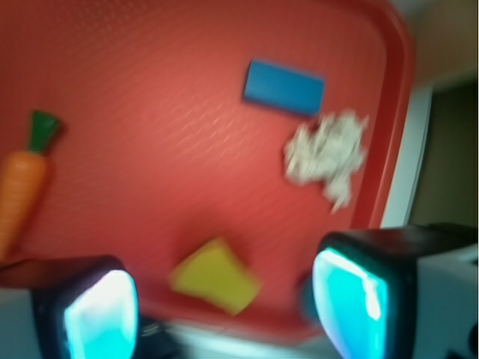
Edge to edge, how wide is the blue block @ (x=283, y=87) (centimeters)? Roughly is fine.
approx. 3cm
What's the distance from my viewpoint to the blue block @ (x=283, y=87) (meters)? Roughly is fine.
approx. 0.19m
